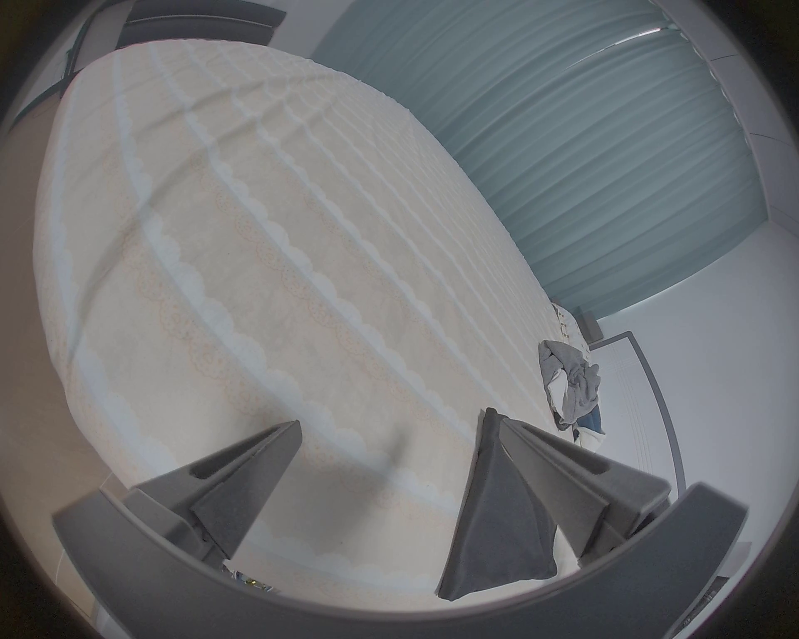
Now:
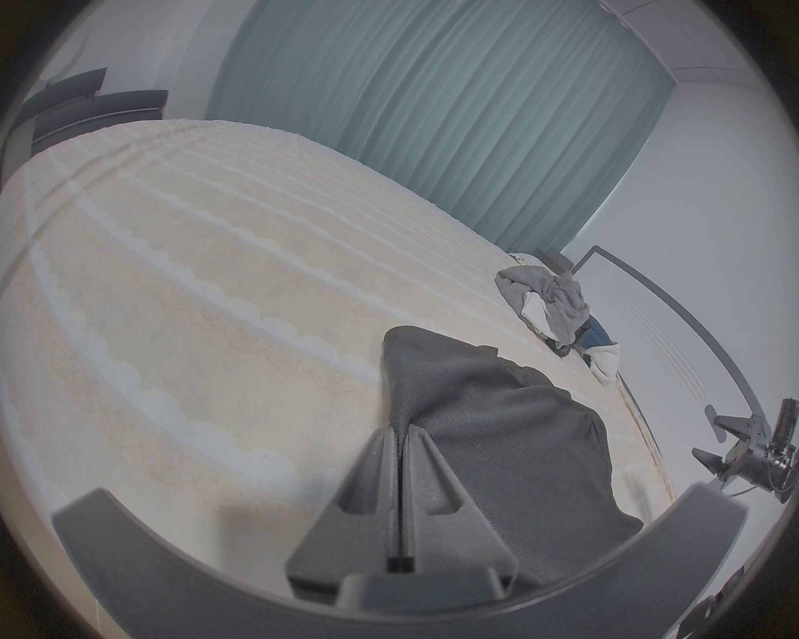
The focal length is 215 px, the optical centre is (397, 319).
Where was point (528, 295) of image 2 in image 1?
[559, 372]
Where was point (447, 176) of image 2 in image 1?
[529, 207]
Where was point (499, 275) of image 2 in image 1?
[544, 343]
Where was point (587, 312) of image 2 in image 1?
[595, 403]
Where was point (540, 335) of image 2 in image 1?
[552, 408]
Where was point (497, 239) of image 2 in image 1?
[549, 283]
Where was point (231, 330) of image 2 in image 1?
[414, 402]
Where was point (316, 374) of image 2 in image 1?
[451, 435]
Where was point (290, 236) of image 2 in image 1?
[435, 299]
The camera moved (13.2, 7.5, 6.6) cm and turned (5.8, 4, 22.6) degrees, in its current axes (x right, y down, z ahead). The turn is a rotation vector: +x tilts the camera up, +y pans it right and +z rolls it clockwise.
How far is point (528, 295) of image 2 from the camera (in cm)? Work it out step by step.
Match in image 1: (559, 372)
Lens distortion: too large to triangulate
Depth ≈ 43.9 cm
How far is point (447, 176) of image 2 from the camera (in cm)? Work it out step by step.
Match in image 1: (529, 207)
Lens distortion: too large to triangulate
Depth ≈ 128.3 cm
